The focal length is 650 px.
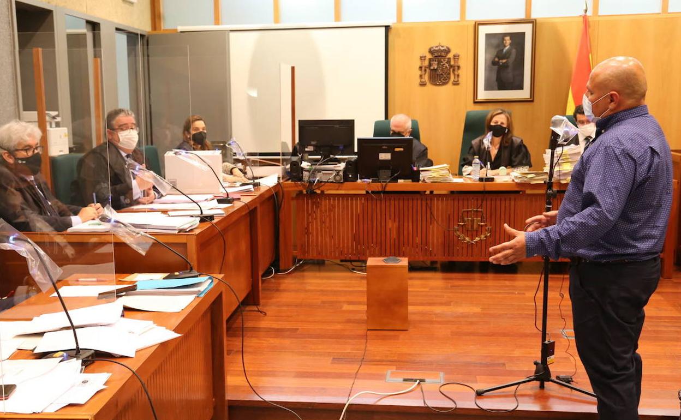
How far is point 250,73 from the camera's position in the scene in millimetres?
6430

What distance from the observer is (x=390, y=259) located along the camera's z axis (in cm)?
356

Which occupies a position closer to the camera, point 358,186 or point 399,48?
point 358,186

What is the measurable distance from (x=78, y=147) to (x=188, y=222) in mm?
1000

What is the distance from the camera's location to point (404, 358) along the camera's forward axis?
10.3ft

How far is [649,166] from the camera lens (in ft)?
6.73

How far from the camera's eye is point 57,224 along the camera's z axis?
180cm

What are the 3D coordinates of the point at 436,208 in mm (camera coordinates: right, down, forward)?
(694, -14, 4680)

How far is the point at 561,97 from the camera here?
613 centimetres

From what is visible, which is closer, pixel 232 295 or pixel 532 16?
pixel 232 295

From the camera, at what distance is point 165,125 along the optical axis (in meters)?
4.70

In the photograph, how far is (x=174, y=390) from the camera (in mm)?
2016

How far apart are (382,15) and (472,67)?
3.40ft

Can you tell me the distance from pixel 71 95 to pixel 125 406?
0.97 m

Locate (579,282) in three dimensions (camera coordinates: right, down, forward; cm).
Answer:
(83, 25, 225)

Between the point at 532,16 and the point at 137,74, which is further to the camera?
the point at 532,16

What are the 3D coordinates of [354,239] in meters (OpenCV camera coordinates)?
(0.10, 0.22, 4.78)

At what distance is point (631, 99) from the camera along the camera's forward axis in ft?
7.00

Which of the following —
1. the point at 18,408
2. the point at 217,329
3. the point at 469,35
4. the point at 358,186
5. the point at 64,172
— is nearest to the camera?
the point at 18,408

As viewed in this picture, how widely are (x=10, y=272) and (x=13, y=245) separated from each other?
9 cm

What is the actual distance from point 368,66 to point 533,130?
171 centimetres

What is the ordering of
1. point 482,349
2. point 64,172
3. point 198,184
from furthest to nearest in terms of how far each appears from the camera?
1. point 198,184
2. point 482,349
3. point 64,172

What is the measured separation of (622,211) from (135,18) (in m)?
5.36
